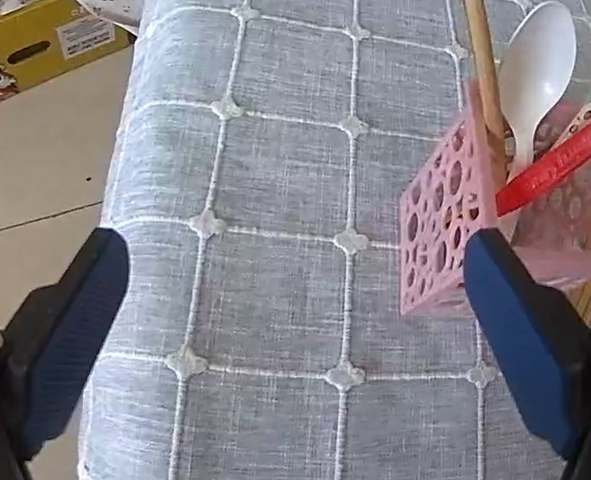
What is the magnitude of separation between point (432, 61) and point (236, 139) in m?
0.14

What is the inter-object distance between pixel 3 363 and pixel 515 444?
244 millimetres

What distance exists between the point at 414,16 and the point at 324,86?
0.307 feet

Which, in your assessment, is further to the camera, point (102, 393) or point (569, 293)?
point (569, 293)

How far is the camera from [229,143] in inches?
10.62

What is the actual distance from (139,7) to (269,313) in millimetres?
443

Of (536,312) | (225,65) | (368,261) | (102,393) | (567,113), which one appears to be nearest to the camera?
(536,312)

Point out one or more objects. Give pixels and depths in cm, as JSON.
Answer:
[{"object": "white spoon", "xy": [538, 68], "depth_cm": 17.4}, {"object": "grey checked tablecloth", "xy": [282, 93], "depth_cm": 28.4}, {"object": "pink perforated utensil holder", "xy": [440, 245], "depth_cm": 21.0}]

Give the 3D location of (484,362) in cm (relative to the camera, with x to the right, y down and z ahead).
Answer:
(9.5, 6.8, 25.1)

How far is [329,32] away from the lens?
0.30 metres

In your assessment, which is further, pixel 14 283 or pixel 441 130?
pixel 14 283

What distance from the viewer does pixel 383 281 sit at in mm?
259

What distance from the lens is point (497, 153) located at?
7.03 inches

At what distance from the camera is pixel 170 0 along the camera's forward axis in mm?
299

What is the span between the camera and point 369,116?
29.0 centimetres

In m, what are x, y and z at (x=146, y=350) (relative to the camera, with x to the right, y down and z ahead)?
(-0.066, 0.053, 0.227)

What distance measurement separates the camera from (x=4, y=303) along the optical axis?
1.653 ft

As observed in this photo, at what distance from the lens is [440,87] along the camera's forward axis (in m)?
0.31
